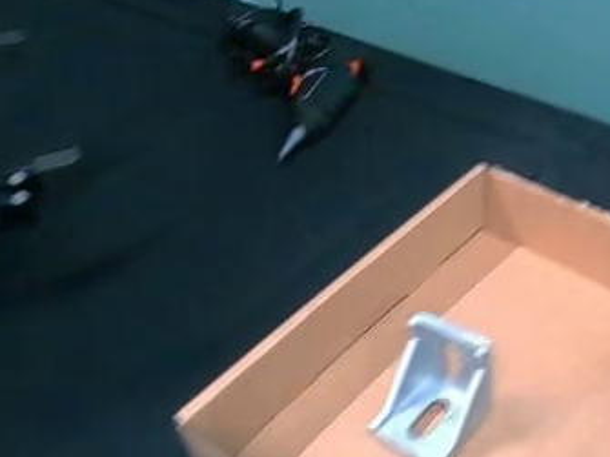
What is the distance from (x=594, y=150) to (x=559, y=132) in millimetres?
27

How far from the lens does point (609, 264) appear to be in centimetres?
33.6

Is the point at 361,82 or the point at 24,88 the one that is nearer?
the point at 361,82

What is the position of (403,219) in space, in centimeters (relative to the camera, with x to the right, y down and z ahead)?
(5.5, -0.5, 40.3)

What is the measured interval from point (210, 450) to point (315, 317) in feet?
0.244

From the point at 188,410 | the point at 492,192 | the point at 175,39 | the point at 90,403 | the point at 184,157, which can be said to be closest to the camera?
the point at 188,410

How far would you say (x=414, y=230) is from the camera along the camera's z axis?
0.337 m

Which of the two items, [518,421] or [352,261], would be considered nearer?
[518,421]

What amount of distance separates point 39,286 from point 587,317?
0.927ft

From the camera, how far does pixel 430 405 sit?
0.298m

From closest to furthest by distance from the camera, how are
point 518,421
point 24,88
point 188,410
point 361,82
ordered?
1. point 188,410
2. point 518,421
3. point 361,82
4. point 24,88

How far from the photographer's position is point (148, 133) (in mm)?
499

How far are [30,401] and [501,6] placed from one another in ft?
2.151

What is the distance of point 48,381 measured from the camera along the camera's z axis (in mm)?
338

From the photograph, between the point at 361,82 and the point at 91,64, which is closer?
the point at 361,82

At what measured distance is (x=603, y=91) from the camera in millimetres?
750

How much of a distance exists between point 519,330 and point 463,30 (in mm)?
593

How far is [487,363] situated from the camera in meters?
0.271

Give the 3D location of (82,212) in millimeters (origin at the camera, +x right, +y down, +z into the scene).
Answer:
(-133, -9, 439)

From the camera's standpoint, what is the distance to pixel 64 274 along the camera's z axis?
39.6 centimetres

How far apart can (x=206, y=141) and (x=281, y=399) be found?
229mm

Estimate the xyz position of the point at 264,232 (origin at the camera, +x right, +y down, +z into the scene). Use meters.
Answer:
(-0.022, 0.003, 0.407)

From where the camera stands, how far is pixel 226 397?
0.277 metres
